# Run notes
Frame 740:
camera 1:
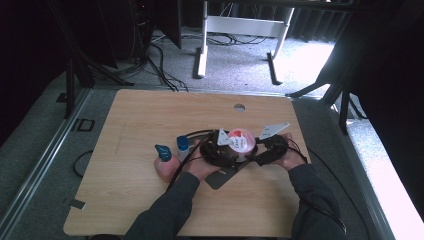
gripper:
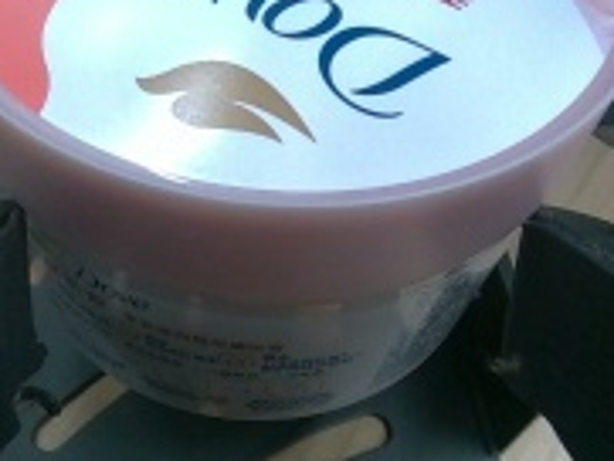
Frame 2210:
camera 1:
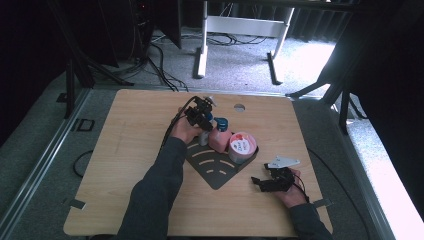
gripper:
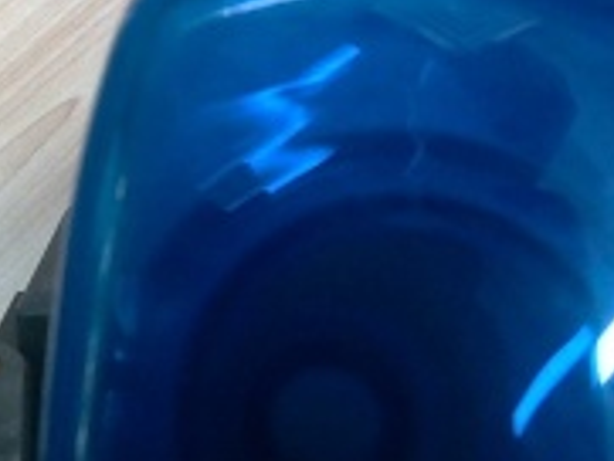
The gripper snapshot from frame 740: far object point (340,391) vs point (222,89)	point (340,391)
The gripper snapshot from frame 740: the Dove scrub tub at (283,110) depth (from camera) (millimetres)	71
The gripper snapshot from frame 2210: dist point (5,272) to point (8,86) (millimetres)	54
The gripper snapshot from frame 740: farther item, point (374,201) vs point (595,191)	point (595,191)
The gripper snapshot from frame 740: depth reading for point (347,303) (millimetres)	83
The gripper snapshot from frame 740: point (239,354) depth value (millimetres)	92
